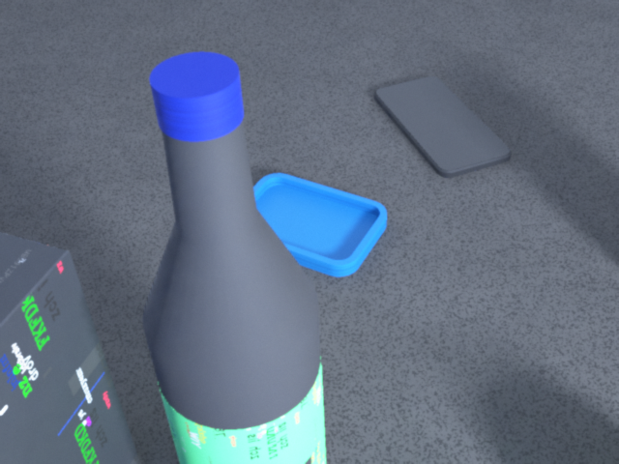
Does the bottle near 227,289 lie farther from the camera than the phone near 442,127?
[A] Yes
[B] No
B

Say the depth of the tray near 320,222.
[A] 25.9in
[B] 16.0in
A

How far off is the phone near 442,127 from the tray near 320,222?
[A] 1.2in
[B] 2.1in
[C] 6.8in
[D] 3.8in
C

